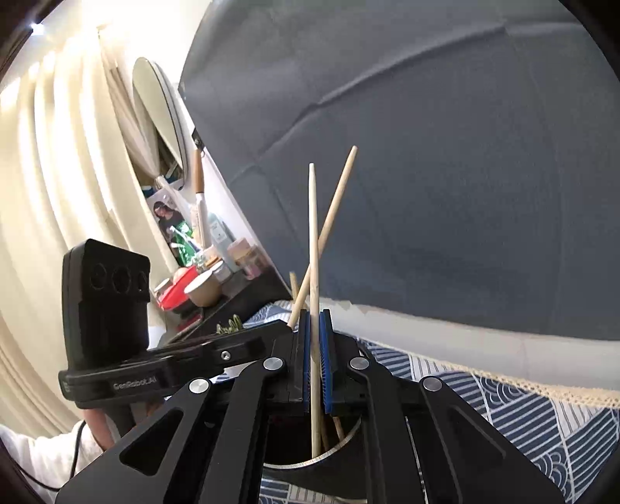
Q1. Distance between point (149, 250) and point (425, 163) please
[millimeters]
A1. The estimated distance from point (425, 163) to point (149, 250) is 1156 mm.

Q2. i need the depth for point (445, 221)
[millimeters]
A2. Looking through the camera, point (445, 221) is about 208 mm away.

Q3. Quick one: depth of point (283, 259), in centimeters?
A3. Along the camera's viewing axis, point (283, 259) is 54.3 cm out.

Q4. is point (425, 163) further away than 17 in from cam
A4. No

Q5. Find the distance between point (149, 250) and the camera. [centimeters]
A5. Point (149, 250) is at a depth of 95.1 cm.

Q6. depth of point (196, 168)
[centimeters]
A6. From where the picture was taken, point (196, 168) is about 51.5 cm away.

